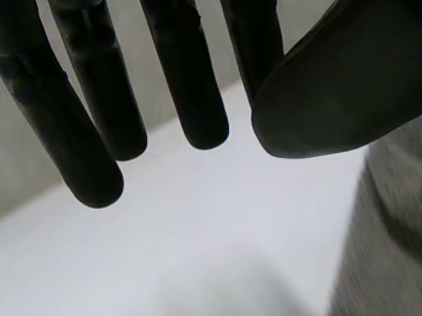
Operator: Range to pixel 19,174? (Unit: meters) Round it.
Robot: Somewhere near 0.70 metres.
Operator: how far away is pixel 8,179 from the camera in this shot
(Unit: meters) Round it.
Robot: 0.70 metres, roughly.
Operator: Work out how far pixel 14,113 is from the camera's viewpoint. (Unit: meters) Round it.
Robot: Roughly 0.68 metres from the viewpoint.
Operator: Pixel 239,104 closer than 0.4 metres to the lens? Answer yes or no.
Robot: No.
